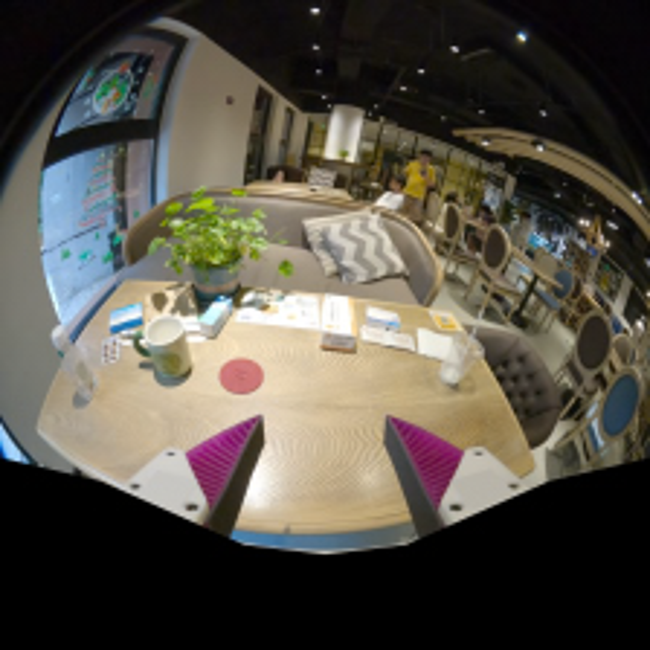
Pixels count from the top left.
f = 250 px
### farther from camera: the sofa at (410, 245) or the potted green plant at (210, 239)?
The sofa.

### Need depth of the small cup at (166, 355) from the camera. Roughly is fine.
Approx. 0.4 m.

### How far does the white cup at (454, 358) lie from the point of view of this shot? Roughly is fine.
Approx. 0.5 m.

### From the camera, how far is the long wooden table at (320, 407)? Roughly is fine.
Approx. 0.4 m.

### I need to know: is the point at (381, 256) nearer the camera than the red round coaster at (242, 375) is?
No.

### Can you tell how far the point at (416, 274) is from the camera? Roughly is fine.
Approx. 1.3 m.

